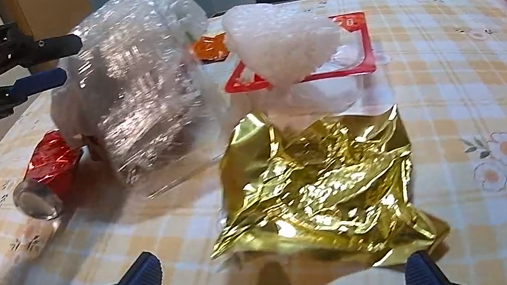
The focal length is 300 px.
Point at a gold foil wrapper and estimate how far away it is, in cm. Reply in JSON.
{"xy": [326, 189], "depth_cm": 19.2}
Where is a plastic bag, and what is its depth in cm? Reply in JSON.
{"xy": [136, 98], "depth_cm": 21.6}
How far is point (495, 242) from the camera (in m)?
0.151
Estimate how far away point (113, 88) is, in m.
0.214
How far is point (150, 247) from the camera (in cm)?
20.6
